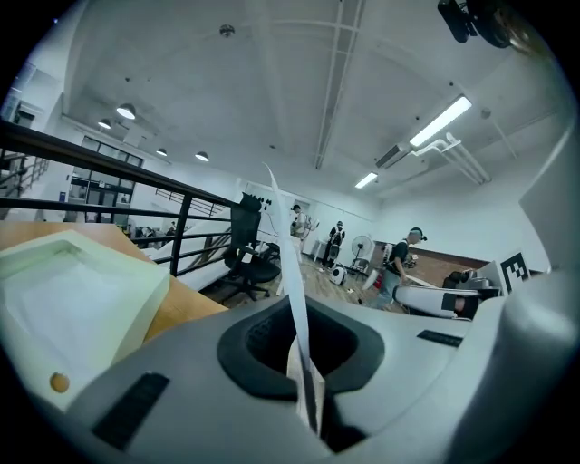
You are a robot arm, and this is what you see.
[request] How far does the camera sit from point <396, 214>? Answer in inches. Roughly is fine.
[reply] Depth: 159 in.
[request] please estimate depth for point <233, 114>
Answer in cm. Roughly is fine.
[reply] Depth: 294 cm.
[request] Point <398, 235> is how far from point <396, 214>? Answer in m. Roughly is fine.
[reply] Roughly 0.83 m.
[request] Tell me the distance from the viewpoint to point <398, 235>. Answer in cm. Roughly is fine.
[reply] 369 cm or so.
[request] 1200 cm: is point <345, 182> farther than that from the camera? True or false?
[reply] false
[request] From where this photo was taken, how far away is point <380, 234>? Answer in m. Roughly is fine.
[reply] Somewhere near 4.62 m.
